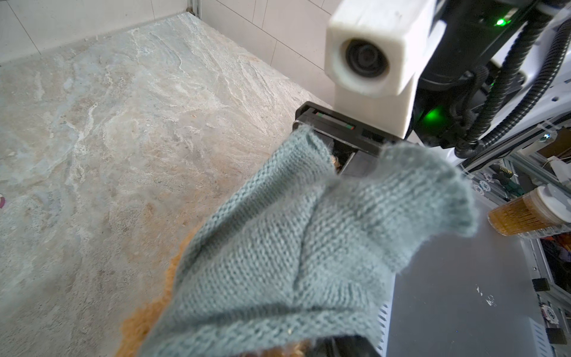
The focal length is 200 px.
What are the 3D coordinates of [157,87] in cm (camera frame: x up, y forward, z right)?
(22.4, 46.4, -27.4)

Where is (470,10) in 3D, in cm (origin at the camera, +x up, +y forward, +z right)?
(9.7, 11.5, 11.2)

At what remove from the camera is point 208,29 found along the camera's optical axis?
25.20 inches

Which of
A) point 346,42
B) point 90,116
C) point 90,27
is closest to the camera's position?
point 346,42

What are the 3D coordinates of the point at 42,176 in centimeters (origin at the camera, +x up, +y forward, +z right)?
(2.2, 30.9, -36.3)

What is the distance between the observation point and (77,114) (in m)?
0.37

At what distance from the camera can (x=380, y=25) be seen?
68 mm

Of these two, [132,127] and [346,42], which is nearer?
[346,42]

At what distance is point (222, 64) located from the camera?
57.9 centimetres

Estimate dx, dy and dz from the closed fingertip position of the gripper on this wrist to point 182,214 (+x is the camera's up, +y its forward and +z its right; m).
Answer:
(0.012, 0.250, -0.159)

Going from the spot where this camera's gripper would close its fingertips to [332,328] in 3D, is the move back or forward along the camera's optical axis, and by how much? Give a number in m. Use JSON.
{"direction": "back", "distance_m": 0.035}

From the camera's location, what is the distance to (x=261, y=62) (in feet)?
2.10

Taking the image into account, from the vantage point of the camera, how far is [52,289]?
0.827 feet

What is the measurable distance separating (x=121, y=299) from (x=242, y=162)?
28.9 centimetres

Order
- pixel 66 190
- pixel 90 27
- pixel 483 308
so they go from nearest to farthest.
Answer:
1. pixel 66 190
2. pixel 483 308
3. pixel 90 27

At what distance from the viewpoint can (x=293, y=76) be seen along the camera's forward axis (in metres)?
0.70

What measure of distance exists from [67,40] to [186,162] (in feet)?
1.36

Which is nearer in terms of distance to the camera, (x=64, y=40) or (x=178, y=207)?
(x=178, y=207)

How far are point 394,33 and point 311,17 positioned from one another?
65.6 cm

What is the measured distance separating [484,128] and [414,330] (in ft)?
1.16

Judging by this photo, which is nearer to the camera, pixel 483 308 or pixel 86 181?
pixel 86 181

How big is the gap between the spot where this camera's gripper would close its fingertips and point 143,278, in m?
0.28

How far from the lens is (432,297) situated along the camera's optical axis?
409 mm

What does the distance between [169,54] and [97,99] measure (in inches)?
8.73

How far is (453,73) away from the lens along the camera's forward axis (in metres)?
0.14

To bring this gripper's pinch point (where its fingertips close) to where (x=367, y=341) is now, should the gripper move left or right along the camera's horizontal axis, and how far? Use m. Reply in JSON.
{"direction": "right", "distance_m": 0.030}

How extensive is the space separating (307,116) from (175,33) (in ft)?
2.17
